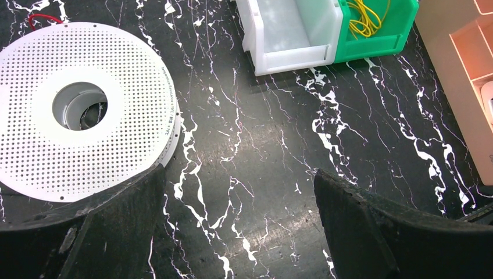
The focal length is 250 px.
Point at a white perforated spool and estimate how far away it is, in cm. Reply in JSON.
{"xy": [62, 164], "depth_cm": 24.7}
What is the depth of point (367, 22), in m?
0.410
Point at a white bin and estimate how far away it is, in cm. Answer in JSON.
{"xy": [292, 27], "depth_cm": 39.9}
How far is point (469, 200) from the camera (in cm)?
38.4
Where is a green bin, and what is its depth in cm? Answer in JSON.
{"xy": [384, 43], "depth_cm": 37.2}
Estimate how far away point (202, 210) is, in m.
0.322
